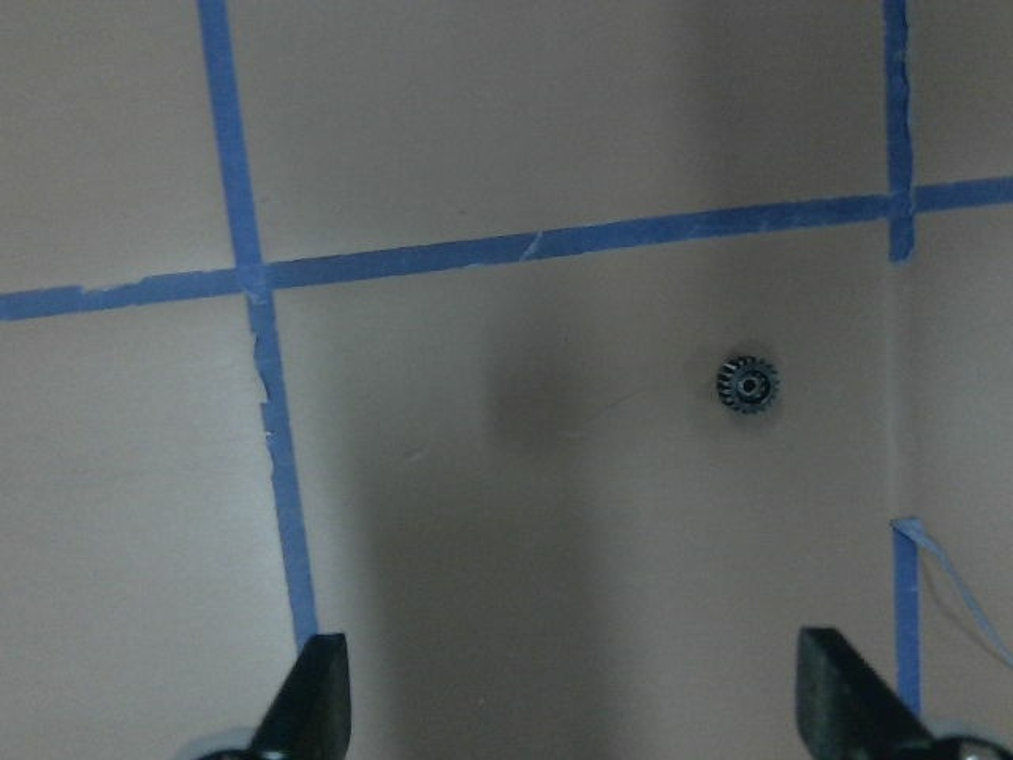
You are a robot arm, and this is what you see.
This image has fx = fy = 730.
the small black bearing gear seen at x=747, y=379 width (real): 23 millimetres
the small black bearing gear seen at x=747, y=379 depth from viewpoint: 280 millimetres
